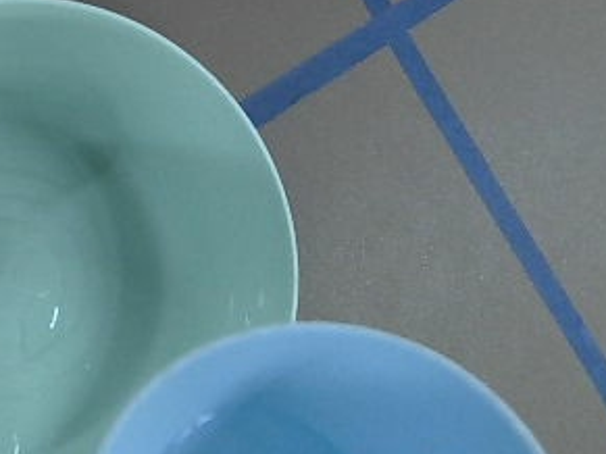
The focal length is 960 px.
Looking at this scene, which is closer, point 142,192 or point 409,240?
point 142,192

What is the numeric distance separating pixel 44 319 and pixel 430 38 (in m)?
0.164

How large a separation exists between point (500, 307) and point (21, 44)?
182 millimetres

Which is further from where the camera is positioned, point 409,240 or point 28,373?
point 409,240

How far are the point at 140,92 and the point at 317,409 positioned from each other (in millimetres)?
98

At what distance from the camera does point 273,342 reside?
0.168 m

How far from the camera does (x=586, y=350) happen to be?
341mm

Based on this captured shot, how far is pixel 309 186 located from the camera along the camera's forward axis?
29.5cm

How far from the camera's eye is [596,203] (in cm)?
35.6

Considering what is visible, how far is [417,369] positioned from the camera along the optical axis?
6.87 inches

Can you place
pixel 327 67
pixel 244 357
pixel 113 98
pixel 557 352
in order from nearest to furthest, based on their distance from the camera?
pixel 244 357, pixel 113 98, pixel 327 67, pixel 557 352

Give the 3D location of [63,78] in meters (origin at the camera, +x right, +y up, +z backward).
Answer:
(-0.059, 0.037, -0.232)

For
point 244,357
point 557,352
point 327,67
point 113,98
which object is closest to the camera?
point 244,357

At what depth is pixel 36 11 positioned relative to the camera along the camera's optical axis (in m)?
0.210

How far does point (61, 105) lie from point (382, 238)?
0.114m

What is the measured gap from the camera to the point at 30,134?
244 mm

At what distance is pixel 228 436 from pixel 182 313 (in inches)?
3.39

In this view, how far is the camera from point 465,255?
0.322m

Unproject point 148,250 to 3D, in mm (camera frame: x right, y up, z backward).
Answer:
(-42, -6, -259)

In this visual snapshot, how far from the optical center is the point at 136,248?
10.17 inches

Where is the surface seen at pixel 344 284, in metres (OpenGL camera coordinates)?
(0.012, -0.017, -0.296)

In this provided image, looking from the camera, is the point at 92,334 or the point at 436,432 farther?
the point at 92,334

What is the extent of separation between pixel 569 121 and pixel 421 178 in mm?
73
